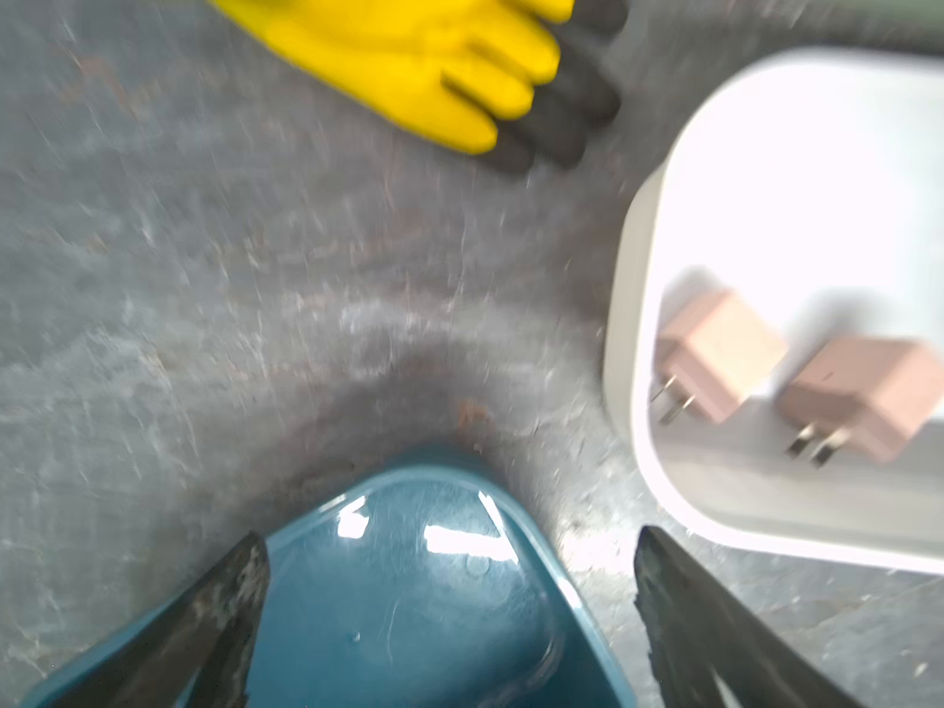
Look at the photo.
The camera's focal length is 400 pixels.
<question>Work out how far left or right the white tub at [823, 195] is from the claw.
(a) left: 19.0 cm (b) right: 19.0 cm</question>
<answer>(b)</answer>
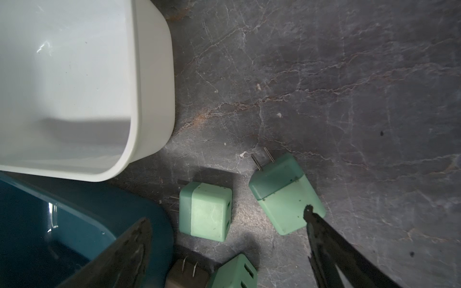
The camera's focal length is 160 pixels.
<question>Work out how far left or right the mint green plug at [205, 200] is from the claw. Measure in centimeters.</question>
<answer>Left: 2.0 cm.</answer>
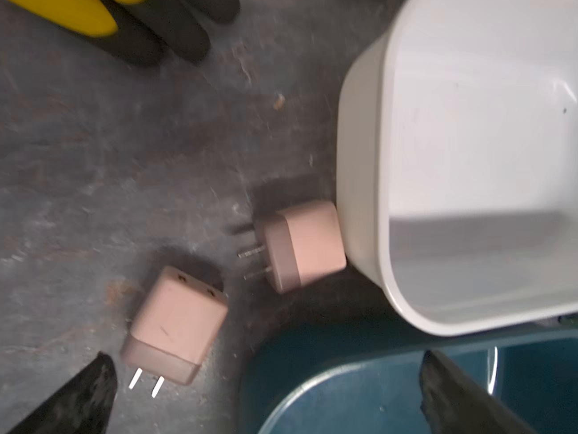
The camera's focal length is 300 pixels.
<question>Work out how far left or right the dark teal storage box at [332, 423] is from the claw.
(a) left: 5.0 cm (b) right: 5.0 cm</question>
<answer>(b)</answer>
